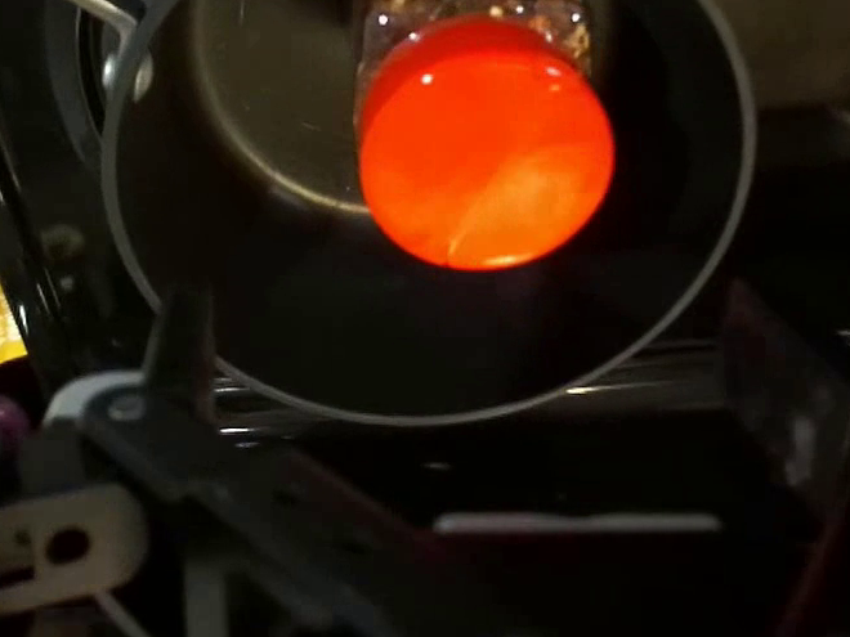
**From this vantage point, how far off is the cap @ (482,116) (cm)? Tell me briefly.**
Depth: 19.8 centimetres.

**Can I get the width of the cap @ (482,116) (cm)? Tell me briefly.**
Close to 5.3 centimetres.

